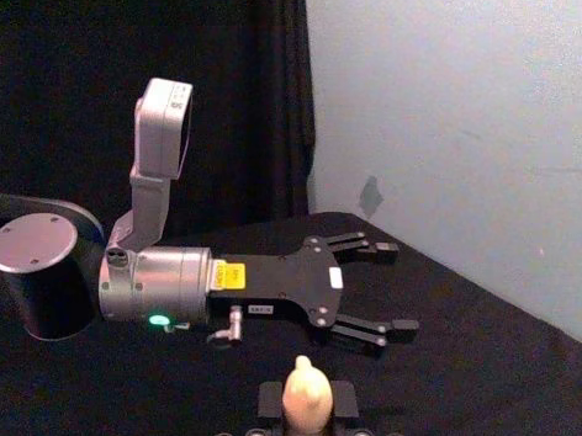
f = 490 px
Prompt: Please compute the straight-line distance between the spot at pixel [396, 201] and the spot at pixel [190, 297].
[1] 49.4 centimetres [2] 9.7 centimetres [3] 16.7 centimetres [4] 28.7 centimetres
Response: 1

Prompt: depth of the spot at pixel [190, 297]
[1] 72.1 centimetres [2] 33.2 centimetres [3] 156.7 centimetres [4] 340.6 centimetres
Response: 2

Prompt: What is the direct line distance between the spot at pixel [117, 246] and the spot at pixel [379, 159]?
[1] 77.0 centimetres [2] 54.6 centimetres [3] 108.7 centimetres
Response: 2

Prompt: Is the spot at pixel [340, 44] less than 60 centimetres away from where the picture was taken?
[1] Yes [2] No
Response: 2

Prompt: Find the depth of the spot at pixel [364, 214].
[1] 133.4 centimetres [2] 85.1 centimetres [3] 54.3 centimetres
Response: 2

